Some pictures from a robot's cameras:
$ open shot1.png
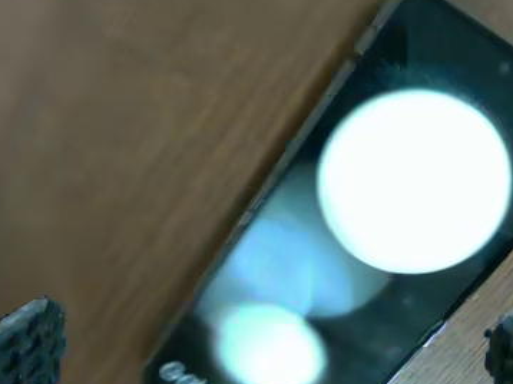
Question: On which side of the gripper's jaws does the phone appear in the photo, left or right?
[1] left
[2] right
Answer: [2] right

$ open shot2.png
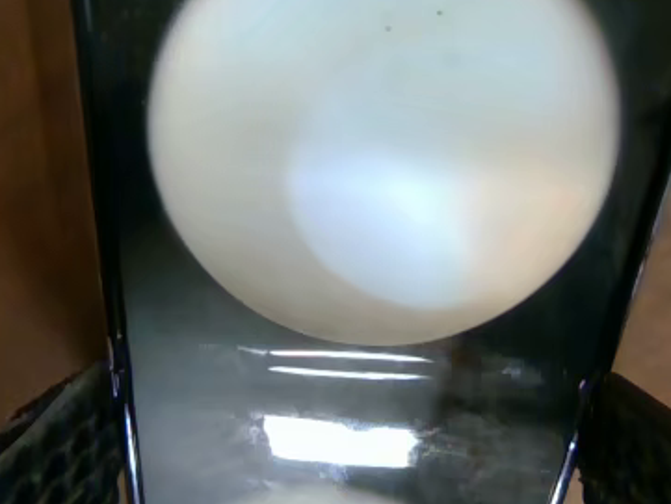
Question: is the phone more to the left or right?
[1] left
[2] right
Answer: [2] right

